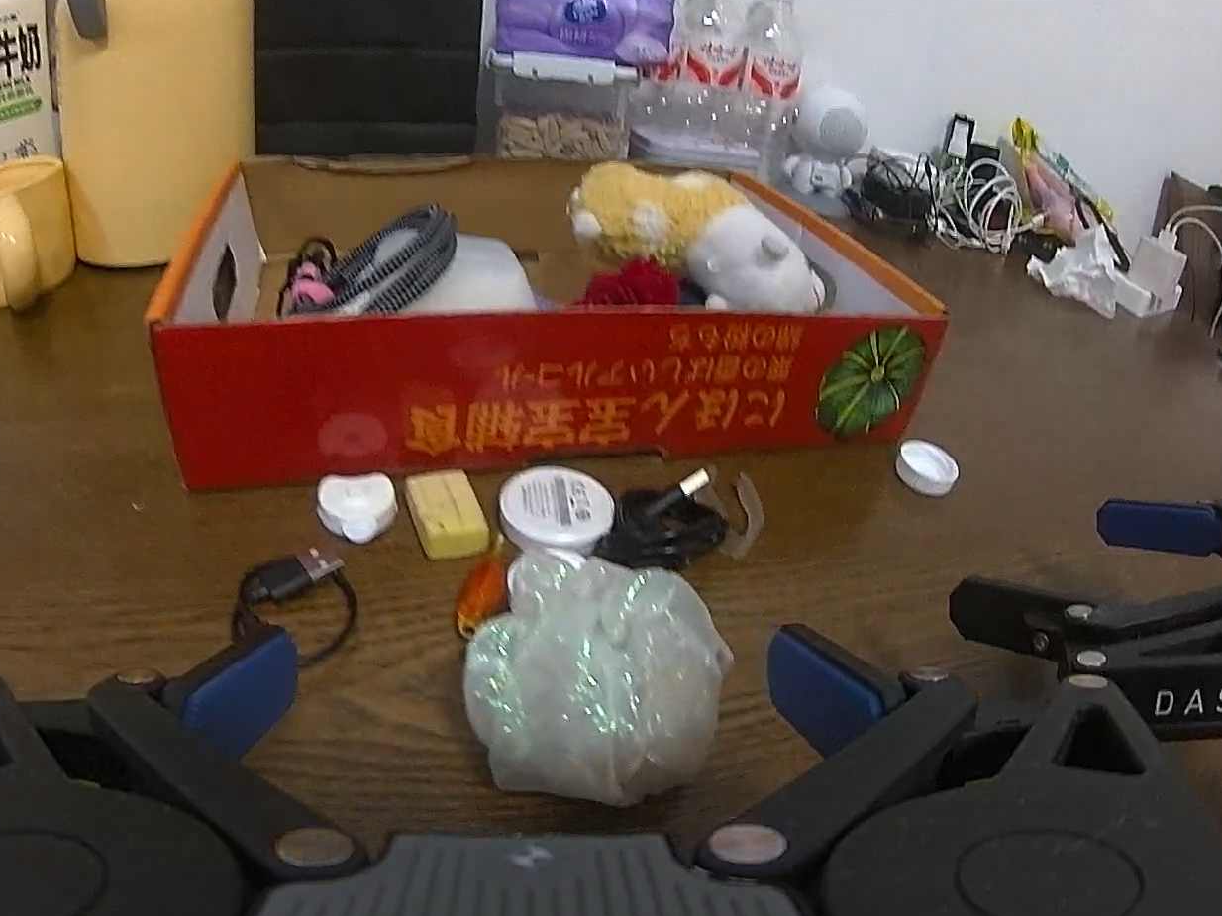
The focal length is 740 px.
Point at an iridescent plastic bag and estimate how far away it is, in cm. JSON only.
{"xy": [590, 692], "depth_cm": 15.1}
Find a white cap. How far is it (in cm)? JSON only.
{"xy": [926, 468], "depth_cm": 30.3}
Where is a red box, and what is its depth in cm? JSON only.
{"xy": [266, 401], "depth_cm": 24.0}
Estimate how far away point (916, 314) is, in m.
0.311
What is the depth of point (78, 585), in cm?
21.3
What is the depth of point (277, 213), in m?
0.413
